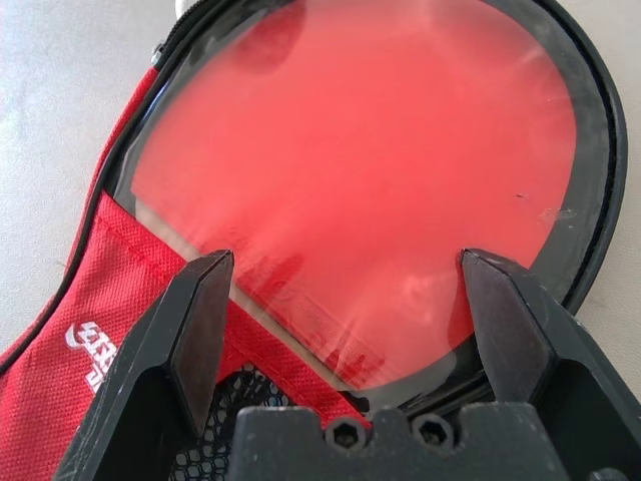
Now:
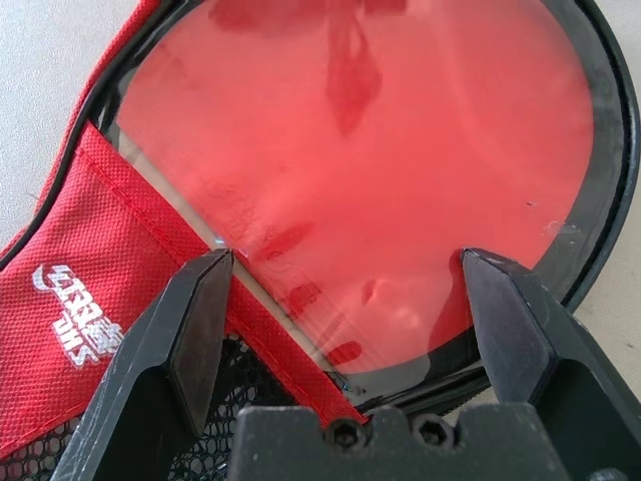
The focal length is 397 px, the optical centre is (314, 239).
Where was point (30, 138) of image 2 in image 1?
[74, 184]
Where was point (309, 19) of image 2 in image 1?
[304, 57]
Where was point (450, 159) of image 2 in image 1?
[440, 169]
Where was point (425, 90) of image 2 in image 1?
[413, 108]
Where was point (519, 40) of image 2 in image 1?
[501, 52]
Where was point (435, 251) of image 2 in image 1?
[429, 257]
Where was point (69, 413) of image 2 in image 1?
hidden
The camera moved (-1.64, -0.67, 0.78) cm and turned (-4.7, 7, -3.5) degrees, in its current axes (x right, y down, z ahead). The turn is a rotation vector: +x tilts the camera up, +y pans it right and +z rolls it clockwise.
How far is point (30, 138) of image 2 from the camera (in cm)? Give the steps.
Same point in image 1: (74, 184)
Lens distortion: small
Without the rotation = (74, 184) rotated by (4.7, -7, 3.5) degrees = (2, 126)
Parallax in x = 2 - 30 = -28 px
Pixels from centre = 2 - 314 = -312 px
Depth = (focal length · move right - pixels from centre · move ahead) / parallax = (397 · (-1.64) - (-312) · 0.78) / (-28) = (-651.08 - (-243.36)) / (-28) = -407.72 / (-28) = 14.6 cm
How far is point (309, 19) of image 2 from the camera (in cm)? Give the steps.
Same point in image 1: (304, 57)
Lens distortion: small
Without the rotation = (304, 57) rotated by (4.7, -7, 3.5) degrees = (266, 12)
Parallax in x = 266 - 309 = -43 px
Pixels from centre = 266 - 314 = -48 px
Depth = (focal length · move right - pixels from centre · move ahead) / parallax = (397 · (-1.64) - (-48) · 0.78) / (-43) = (-651.08 - (-37.44)) / (-43) = -613.64 / (-43) = 14.3 cm
